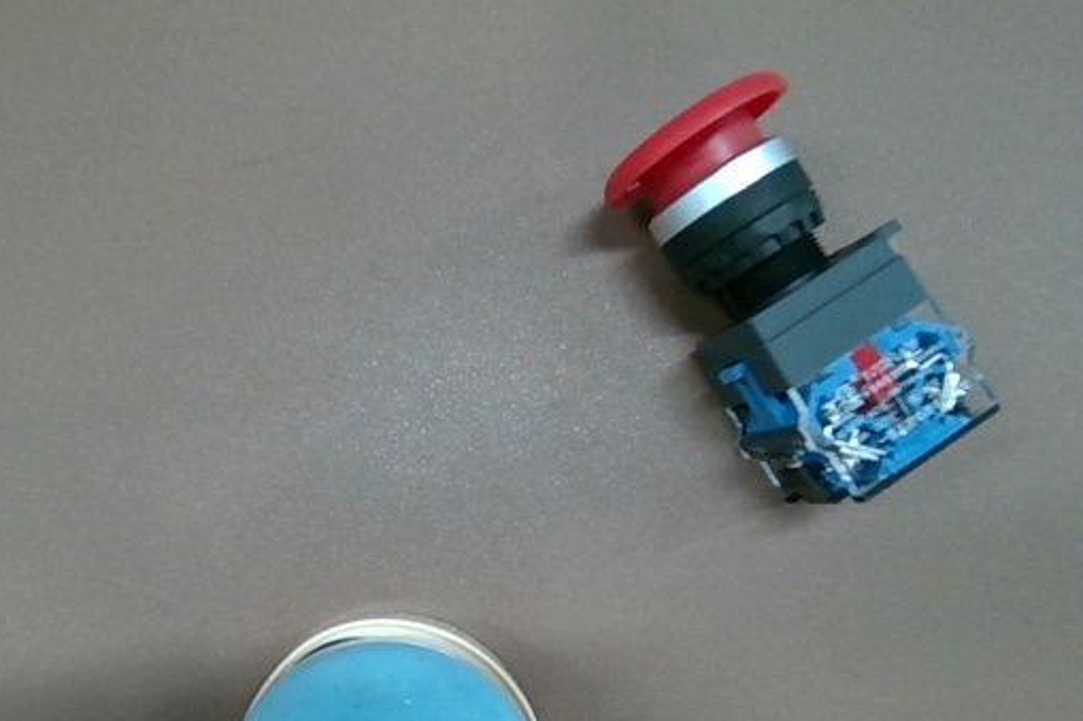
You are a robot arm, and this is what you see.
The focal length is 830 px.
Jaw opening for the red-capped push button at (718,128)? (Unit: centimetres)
The red-capped push button at (718,128): about 1.2 centimetres.
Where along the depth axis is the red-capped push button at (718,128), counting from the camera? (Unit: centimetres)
The depth is 14.6 centimetres.
